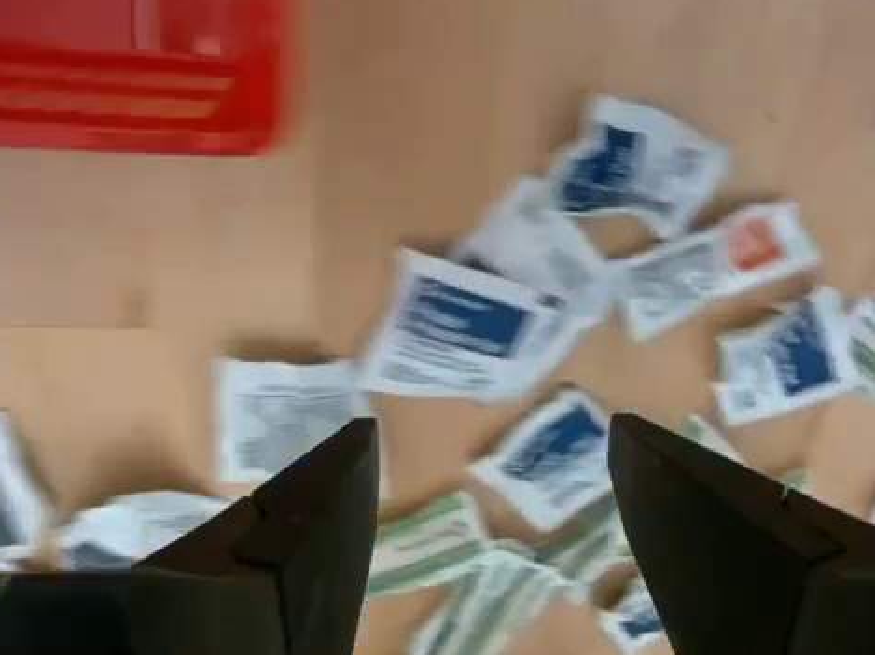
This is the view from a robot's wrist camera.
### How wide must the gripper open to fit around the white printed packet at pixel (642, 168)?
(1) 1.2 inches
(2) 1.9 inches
1

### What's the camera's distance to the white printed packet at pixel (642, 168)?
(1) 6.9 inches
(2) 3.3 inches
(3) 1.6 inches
1

